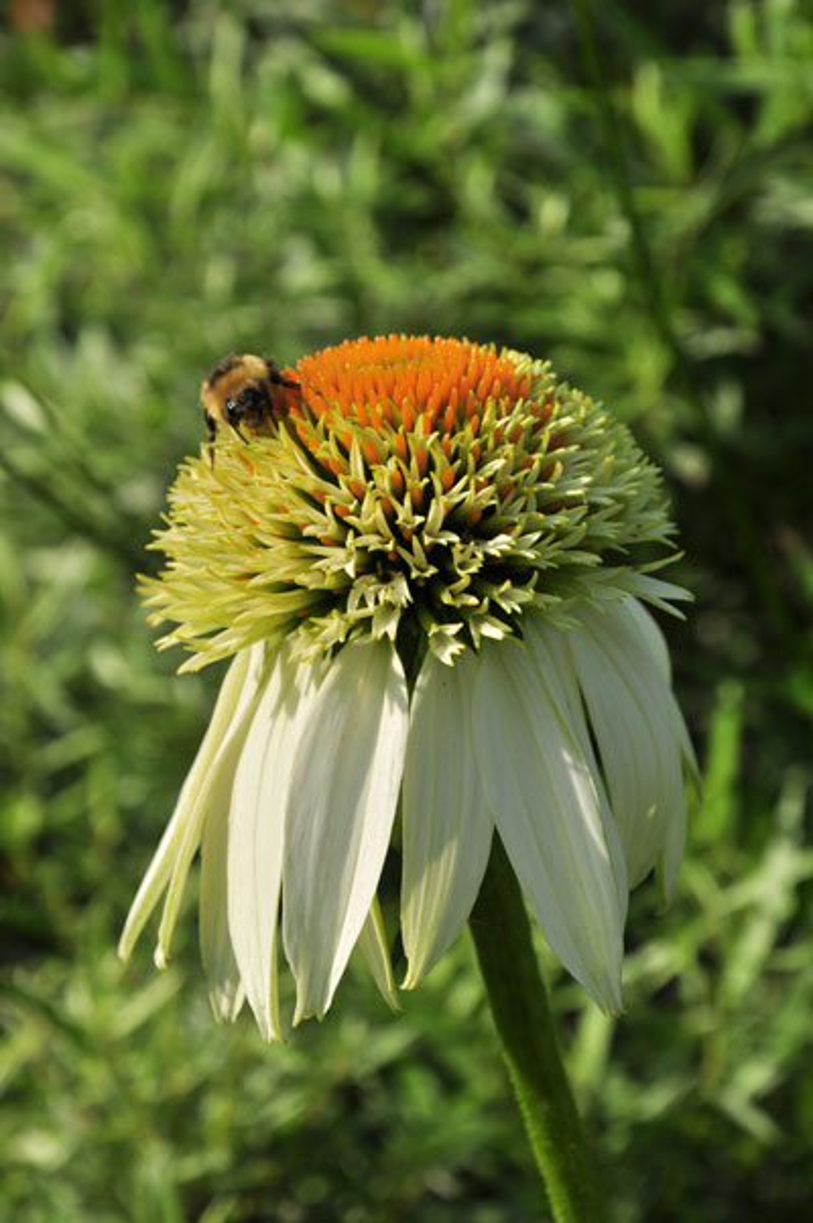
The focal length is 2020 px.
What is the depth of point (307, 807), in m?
0.204
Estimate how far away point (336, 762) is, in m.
0.205
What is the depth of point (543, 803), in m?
0.202
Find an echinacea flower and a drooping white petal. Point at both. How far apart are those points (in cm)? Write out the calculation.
Echinacea flower: pixel (419, 671), depth ≈ 21.4 cm
Drooping white petal: pixel (265, 833), depth ≈ 20.7 cm
Gap in the image plane ≈ 2.3 cm
Depth gap = 21.4 - 20.7 = 0.7 cm
Straight-line distance = √(gap in the image plane² + depth gap²) = √(2.3² + 0.7²) = 2.4 cm
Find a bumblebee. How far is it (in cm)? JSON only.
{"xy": [242, 393], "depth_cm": 22.2}
